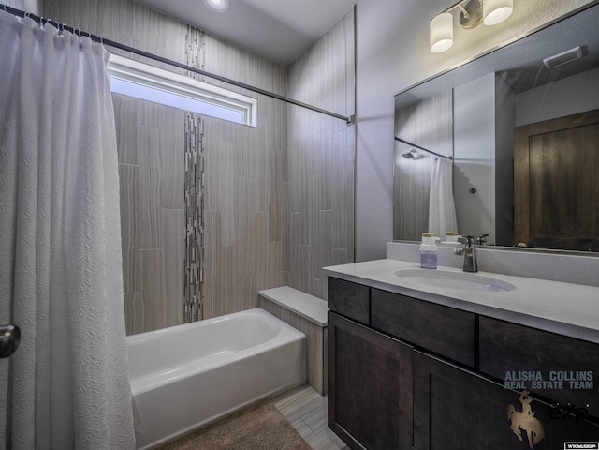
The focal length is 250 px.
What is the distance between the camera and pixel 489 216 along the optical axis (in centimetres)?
116

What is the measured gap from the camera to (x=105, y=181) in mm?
1065

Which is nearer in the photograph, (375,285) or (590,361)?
(590,361)

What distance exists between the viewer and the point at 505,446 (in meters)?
0.66

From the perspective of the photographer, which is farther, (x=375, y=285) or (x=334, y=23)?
(x=334, y=23)

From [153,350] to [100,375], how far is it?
889mm

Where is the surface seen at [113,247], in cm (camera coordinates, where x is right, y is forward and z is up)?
(-81, 107, -10)

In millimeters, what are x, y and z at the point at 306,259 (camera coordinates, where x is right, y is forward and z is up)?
(64, 2244, -312)

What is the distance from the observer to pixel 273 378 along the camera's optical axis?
160 cm

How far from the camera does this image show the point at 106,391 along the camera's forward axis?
0.97 meters

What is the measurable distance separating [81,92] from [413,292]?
1.57 meters

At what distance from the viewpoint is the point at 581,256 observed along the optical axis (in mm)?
905

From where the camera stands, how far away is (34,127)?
91 cm

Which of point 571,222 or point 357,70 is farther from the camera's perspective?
point 357,70

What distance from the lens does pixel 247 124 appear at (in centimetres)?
231

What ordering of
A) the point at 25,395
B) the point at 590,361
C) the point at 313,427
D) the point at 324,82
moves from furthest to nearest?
the point at 324,82 > the point at 313,427 > the point at 25,395 > the point at 590,361

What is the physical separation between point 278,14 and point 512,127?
1.78 m

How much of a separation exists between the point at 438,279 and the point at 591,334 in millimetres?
670

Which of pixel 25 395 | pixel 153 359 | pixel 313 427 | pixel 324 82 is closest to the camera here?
pixel 25 395

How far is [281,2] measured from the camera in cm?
176

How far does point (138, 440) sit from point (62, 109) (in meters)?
1.54

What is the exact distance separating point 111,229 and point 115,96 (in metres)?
1.17

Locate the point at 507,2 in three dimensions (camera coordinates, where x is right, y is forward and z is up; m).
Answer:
(0.89, 1.05, 0.95)
